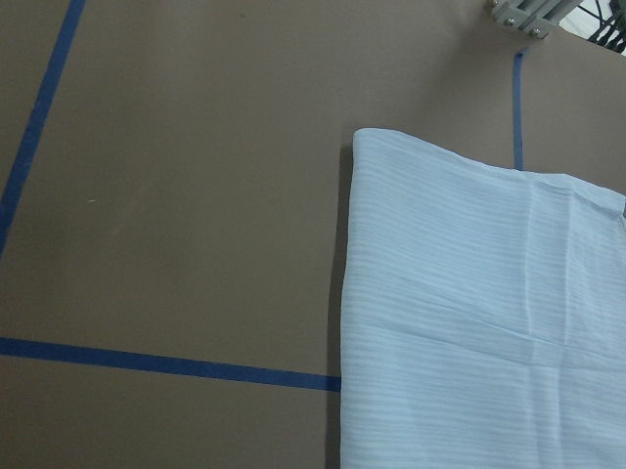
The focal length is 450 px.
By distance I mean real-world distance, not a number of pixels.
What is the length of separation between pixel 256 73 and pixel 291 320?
0.198 metres

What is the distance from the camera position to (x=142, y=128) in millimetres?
325

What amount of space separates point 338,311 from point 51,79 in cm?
26.0

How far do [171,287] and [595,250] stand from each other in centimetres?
38.4

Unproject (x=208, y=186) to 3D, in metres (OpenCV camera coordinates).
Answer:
(-0.076, -0.037, 0.329)

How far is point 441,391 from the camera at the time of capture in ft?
1.130

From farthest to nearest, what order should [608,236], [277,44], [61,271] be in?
[608,236]
[277,44]
[61,271]

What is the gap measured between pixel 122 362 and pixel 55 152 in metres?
0.146

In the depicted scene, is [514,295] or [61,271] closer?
[61,271]

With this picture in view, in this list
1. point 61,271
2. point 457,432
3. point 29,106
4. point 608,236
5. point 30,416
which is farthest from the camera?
point 608,236

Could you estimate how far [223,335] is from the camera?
1.002 feet

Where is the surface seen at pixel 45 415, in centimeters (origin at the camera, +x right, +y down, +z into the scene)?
(-15.6, 10.4, 26.4)

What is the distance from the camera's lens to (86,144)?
1.019 feet

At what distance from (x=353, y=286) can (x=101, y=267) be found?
0.571 ft

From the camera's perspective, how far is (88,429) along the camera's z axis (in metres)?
0.268

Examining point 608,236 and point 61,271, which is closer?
point 61,271

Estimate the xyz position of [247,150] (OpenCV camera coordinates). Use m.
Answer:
(-0.050, -0.066, 0.346)

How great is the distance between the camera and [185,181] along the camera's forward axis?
0.325m

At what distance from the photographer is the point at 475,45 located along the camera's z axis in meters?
0.450

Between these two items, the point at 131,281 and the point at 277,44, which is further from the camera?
the point at 277,44

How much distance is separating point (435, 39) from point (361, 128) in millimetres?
135

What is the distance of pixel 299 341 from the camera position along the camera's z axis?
320 mm

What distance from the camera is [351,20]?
1.348 feet
